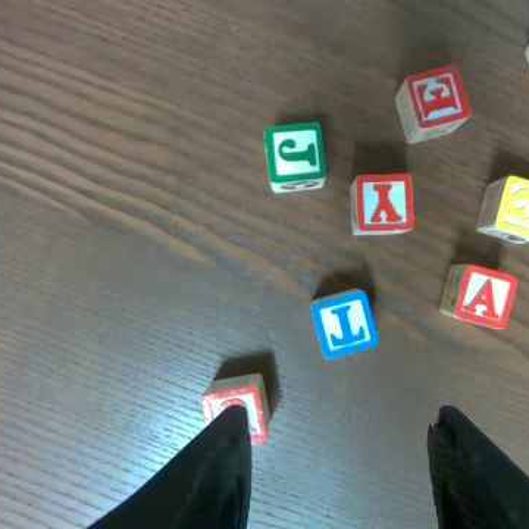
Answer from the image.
displacement to the green-lettered block at pixel x=293, y=140, fingertip origin, gripper axes
[cm] Roughly is fine. Don't use digits.
Left two centimetres; up two centimetres; forward eighteen centimetres
How far is the yellow block at pixel x=528, y=200 laterally from where the fingertips are (cm)? Roughly is fine. Don't use digits.
Right ten centimetres
Tool tip moves 30 centimetres along its heading. Still short of the yellow block at pixel x=528, y=200 afterwards? True or false?
False
